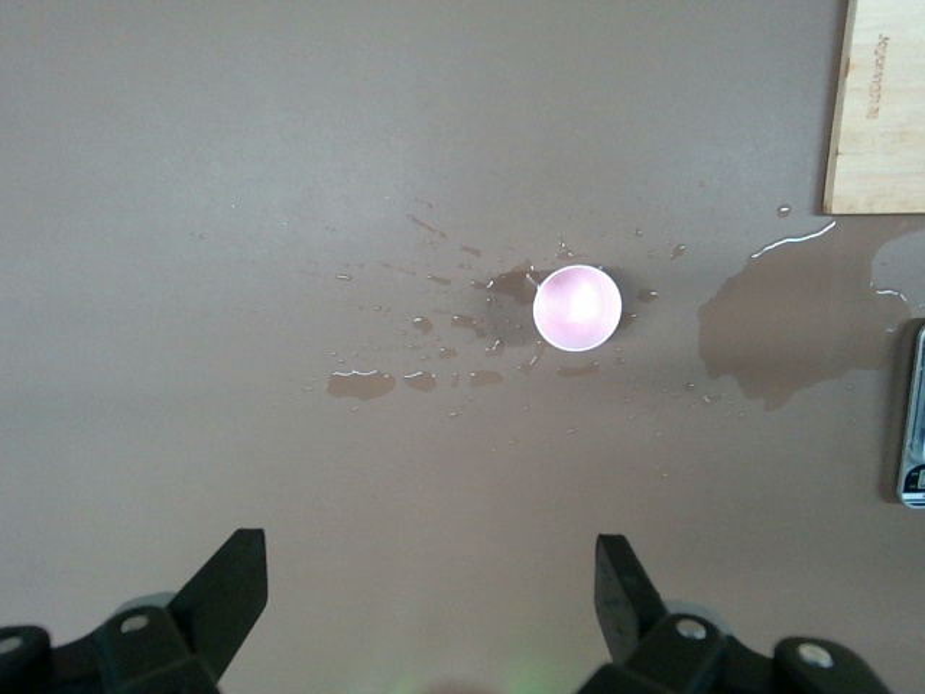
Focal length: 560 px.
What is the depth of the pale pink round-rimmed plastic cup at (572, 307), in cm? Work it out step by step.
Actual span ≈ 7.6 cm
Edge pixels: (534, 307), (620, 307)
Span in the image = 620 - 534 = 86 px
Distance from the camera = focal length × actual span / span in the image = 560 × 7.6 / 86 = 49.5 cm
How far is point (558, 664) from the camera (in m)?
0.671
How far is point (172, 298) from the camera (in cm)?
59.0
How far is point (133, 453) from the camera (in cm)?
63.3
